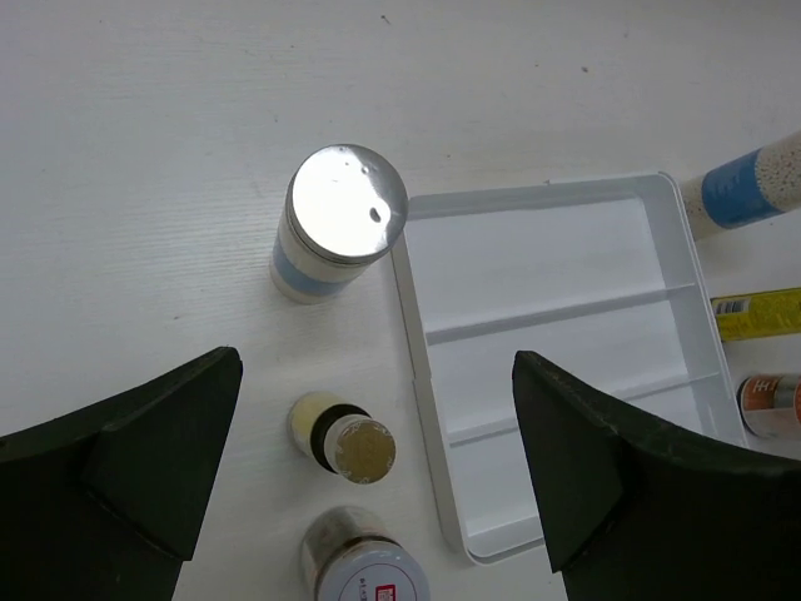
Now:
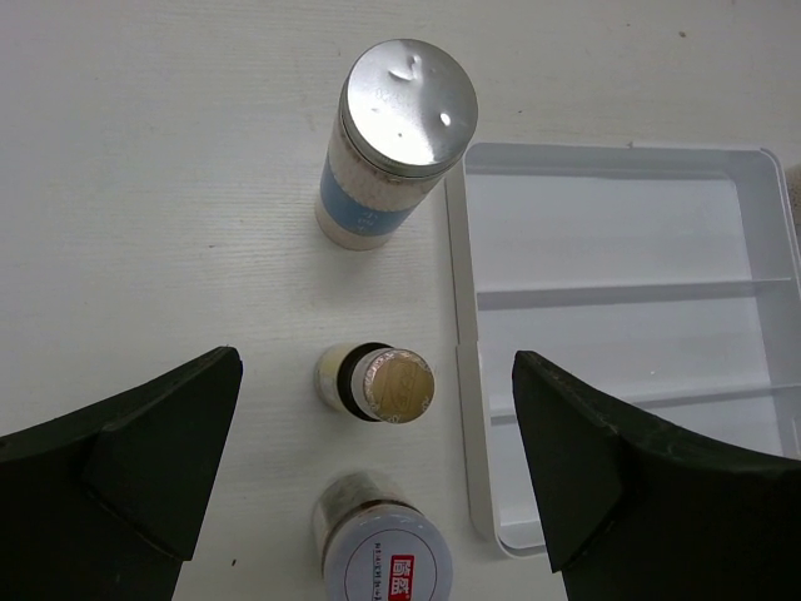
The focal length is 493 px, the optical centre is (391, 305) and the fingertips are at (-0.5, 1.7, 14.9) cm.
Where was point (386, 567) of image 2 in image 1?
[371, 598]
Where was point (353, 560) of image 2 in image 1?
[342, 597]
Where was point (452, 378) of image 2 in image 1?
[412, 409]
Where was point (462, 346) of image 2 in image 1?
[418, 380]
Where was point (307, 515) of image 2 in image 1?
[293, 558]
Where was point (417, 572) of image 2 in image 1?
[399, 598]
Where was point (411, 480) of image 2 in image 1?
[384, 507]
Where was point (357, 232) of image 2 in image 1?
[311, 294]
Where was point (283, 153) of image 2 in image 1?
[233, 220]
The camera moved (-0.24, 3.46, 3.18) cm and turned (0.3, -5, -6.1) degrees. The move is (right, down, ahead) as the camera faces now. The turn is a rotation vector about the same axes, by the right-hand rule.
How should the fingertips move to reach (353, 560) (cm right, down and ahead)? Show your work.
Same point in image 1: (342, 597)
Lens distortion: small
Corrected for the turn = (342, 597) rotated by (-0.3, 5, 6.1) degrees = (354, 594)
Shift in y = 594 - 560 = 34 px
Pixels from centre = 594 - 305 = 289 px
Depth = (focal length * move down - pixels from centre * move ahead) / shift = (493 * 3.46 - 289 * 3.18) / 34 = (1705.78 - 919.02) / 34 = 786.76 / 34 = 23.1 cm
Right of the camera = (x - centre x) * depth / focal length = (353 - 391) * 23.1 / 493 = -1.8 cm
Down from the camera = (y - centre y) * depth / focal length = (560 - 305) * 23.1 / 493 = 11.9 cm
From the fingertips = (right, down, depth) - fingertips = (-1.8, 11.9, 23.1) - (-0.5, 1.7, 14.9) = (-1.3, 10.2, 8.2) cm
If I closed now, would that point be between the fingertips? no
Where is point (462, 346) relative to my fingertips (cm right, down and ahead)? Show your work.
Same point in image 1: (418, 380)
Lens distortion: small
Corrected for the turn = (418, 380) rotated by (-0.3, 5, 6.1) degrees = (453, 388)
Shift in y = 388 - 346 = 42 px
Pixels from centre = 388 - 305 = 83 px
Depth = (focal length * move down - pixels from centre * move ahead) / shift = (493 * 3.46 - 83 * 3.18) / 42 = (1705.78 - 263.94) / 42 = 1441.84 / 42 = 34.3 cm
Right of the camera = (x - centre x) * depth / focal length = (462 - 391) * 34.3 / 493 = 4.9 cm
Down from the camera = (y - centre y) * depth / focal length = (346 - 305) * 34.3 / 493 = 2.9 cm
From the fingertips = (right, down, depth) - fingertips = (4.9, 2.9, 34.3) - (-0.5, 1.7, 14.9) = (5.4, 1.2, 19.4) cm
If I closed now, would that point be between the fingertips? no
